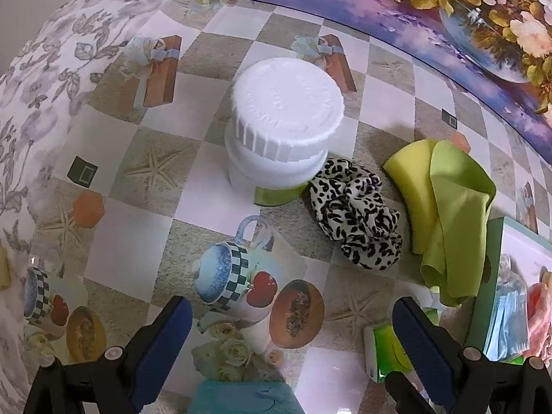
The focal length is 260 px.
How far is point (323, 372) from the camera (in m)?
0.18
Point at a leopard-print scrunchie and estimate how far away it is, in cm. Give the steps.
Location: (351, 212)
Edges: (324, 231), (382, 199)
Apparent span = √((382 - 324)² + (231 - 199)²) = 66 px
True span ≈ 4.8 cm
Distance = focal length × true span / apparent span = 260 × 4.8 / 66 = 18.9 cm
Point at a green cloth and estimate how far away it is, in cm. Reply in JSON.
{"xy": [453, 256], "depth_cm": 16.4}
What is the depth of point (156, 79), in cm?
19.3
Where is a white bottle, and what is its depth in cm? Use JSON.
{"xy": [287, 106], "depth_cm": 10.0}
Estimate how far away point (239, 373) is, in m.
0.17
